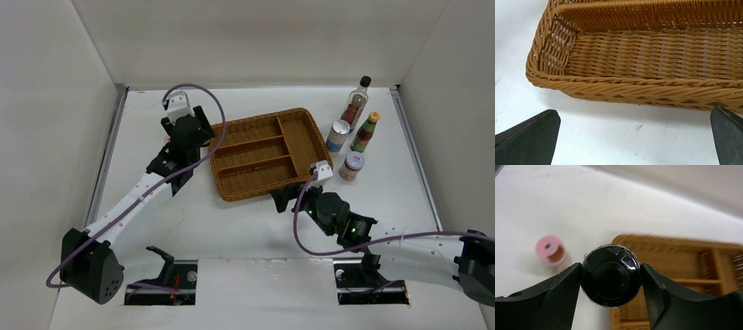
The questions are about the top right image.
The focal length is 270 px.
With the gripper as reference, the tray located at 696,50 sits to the right.
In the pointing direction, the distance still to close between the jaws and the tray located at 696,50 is 13.5cm.
